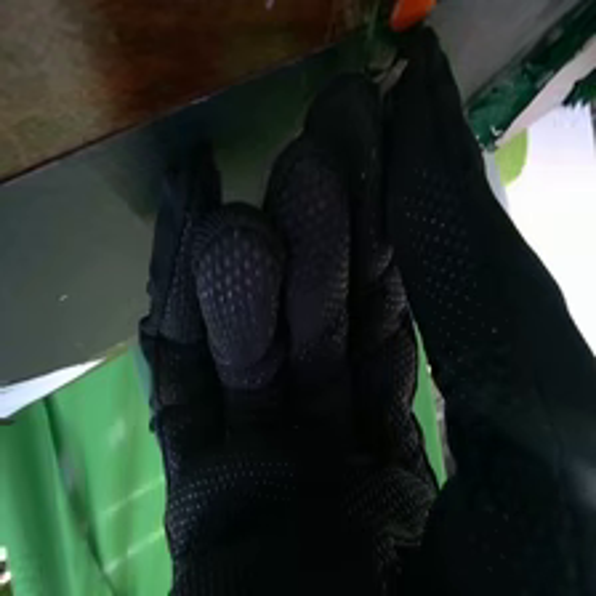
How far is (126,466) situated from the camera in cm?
127.2

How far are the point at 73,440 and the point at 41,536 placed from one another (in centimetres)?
26.3

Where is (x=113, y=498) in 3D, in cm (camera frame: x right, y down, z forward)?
(-79.2, 48.2, 125.7)

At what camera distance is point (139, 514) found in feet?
4.20

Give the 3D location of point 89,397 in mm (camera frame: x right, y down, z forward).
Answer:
(-887, 240, 1248)

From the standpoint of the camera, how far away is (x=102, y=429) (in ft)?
4.12

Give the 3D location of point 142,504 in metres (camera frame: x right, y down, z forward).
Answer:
(-0.682, 0.504, 1.283)

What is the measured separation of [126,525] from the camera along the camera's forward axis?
4.149ft

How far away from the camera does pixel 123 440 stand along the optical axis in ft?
4.18

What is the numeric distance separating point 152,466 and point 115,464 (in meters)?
0.15

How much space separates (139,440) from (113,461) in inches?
4.40

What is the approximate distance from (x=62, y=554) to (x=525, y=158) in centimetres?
338.7

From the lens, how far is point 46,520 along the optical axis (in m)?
1.25

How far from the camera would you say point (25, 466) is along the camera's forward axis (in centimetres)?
122.4

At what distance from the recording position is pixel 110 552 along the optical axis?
1246 mm

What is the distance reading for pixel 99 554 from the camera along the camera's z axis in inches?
48.73

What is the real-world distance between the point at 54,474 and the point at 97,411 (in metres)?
0.22
